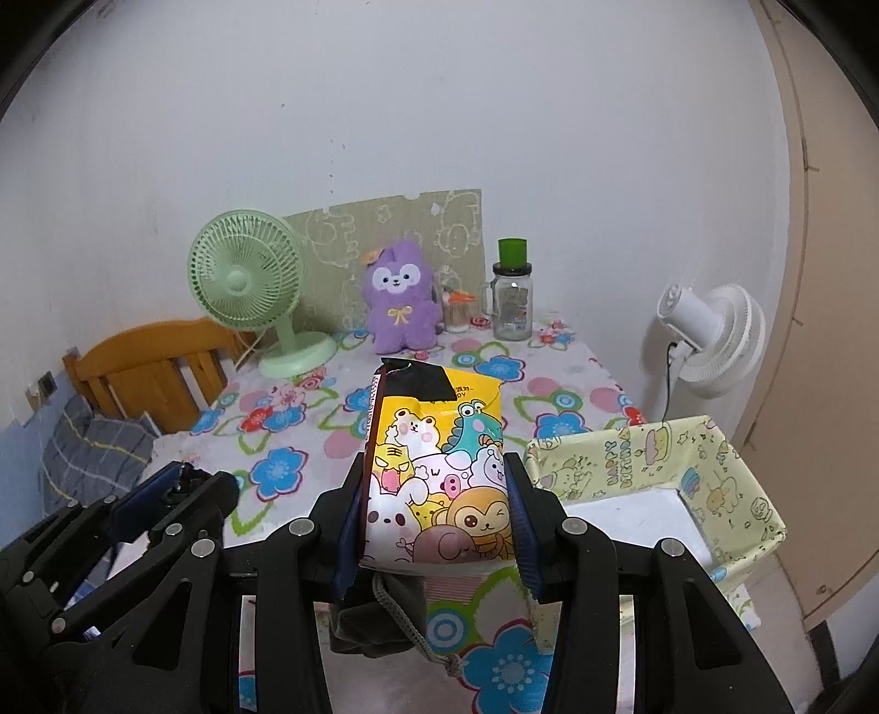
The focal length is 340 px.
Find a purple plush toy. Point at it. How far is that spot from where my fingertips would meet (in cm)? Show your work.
Where the fingertips would meet: pixel (439, 470), depth ≈ 12.9 cm
Purple plush toy: pixel (404, 313), depth ≈ 60.2 cm
Forward = object depth - fingertip depth = 60.2 - 12.9 = 47.3 cm
Right of the fingertips ≈ -5.9 cm
Down from the fingertips ≈ -15.0 cm
Total distance = √(forward² + right² + down²) = √(47.3² + (-5.9)² + (-15.0)²) = 50.0 cm
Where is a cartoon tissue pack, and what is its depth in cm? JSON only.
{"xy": [434, 514], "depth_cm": 9.2}
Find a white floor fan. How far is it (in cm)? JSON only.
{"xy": [721, 328], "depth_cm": 55.1}
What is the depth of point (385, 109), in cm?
50.8
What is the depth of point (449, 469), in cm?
10.1
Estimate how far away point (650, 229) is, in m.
0.635
